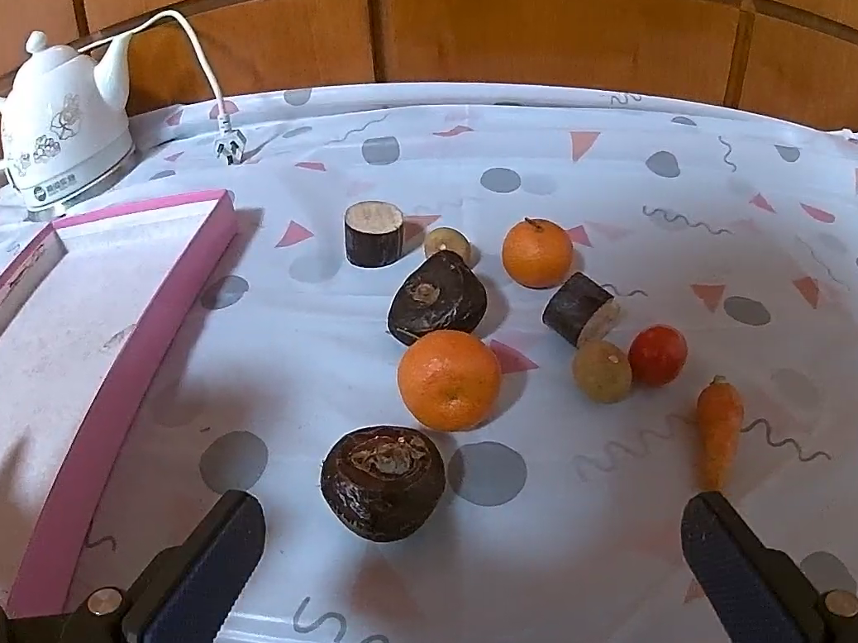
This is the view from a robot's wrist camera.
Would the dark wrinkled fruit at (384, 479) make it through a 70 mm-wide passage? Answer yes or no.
yes

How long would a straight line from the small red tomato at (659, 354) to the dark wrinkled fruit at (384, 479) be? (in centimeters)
It comes to 13.1 cm.

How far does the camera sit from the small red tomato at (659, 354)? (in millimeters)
Looks like 218 mm.

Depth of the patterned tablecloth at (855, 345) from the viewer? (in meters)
That's 0.249 m.

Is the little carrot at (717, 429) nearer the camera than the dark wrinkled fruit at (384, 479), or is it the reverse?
Going with the dark wrinkled fruit.

